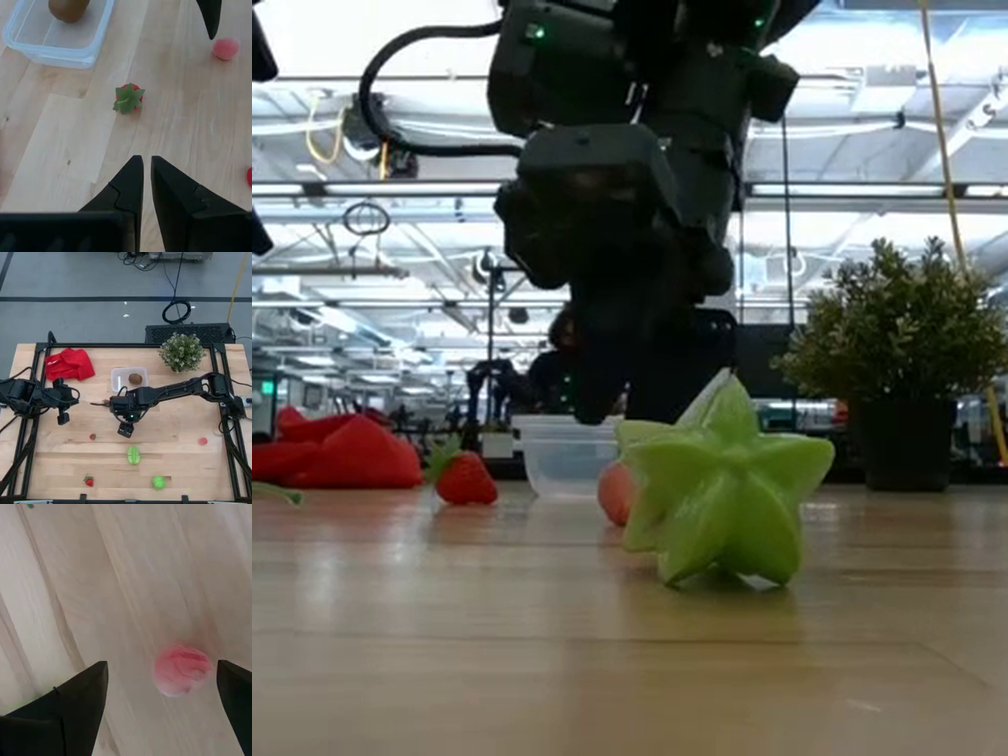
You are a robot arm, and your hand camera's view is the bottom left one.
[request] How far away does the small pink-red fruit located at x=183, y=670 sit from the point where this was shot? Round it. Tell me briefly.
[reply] Maybe 5in.
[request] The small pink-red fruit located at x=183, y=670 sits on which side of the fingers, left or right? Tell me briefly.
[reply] Right, no doubt.
